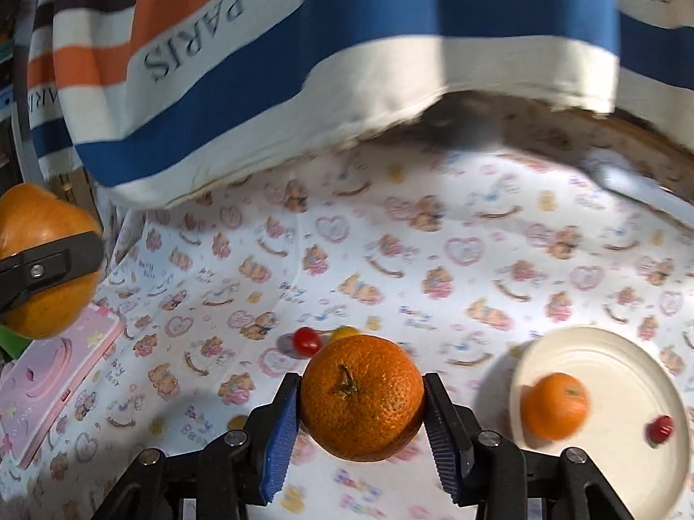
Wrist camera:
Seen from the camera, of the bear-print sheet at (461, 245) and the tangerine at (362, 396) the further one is the bear-print sheet.
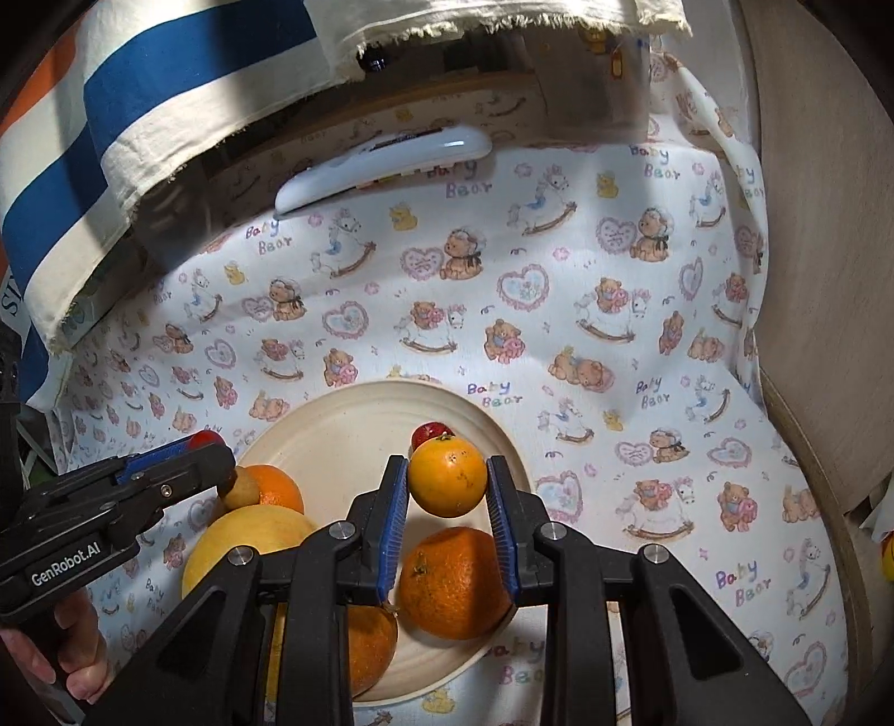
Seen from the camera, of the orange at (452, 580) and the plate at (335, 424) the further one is the plate.
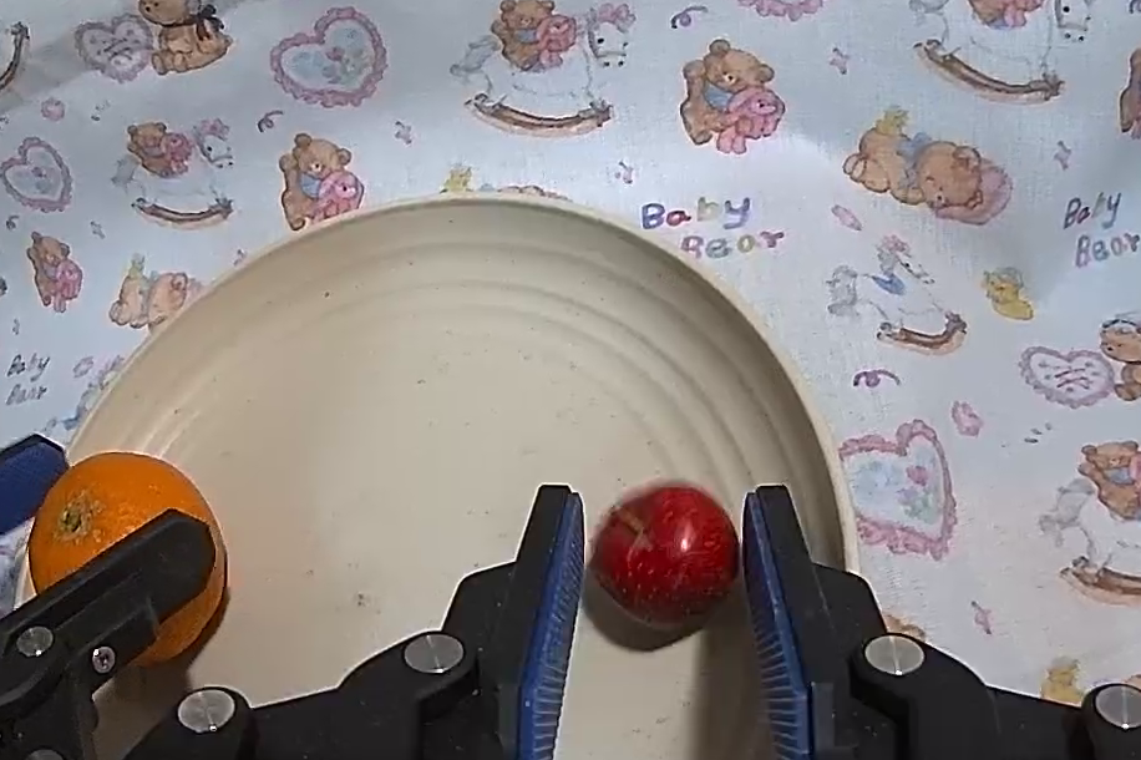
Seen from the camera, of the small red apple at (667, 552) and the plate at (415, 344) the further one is the plate.
